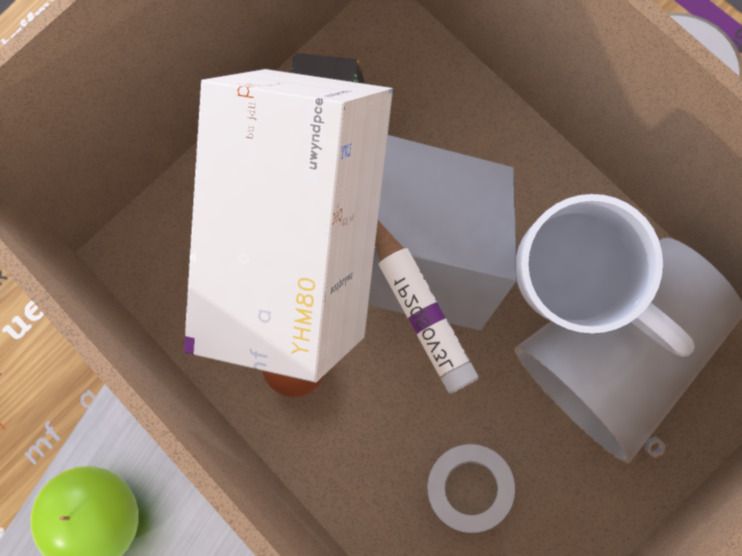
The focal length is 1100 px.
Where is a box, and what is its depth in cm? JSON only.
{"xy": [284, 220], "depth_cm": 49.1}
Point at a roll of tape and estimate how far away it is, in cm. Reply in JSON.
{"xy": [492, 466], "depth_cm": 66.1}
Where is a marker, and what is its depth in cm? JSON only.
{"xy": [424, 312], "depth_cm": 55.5}
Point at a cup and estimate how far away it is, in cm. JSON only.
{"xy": [633, 359], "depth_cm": 60.0}
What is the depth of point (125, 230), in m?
0.735
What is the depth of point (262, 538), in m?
0.469
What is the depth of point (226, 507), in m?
0.473
